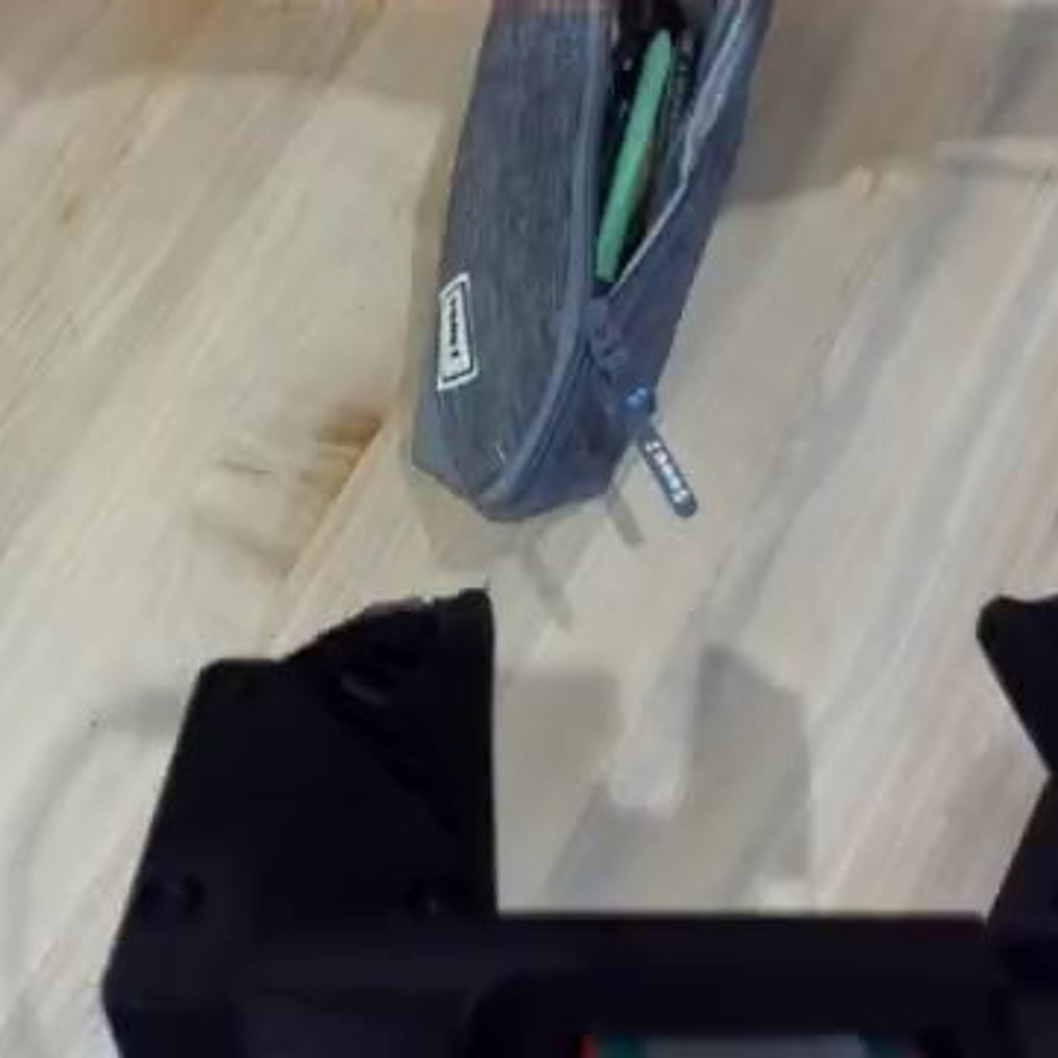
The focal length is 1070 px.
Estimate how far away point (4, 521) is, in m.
0.388
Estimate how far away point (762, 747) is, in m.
0.400
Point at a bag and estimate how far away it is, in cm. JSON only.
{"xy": [553, 333], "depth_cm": 32.9}
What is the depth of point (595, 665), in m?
0.400
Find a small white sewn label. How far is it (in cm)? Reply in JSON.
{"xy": [456, 371], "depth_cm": 36.7}
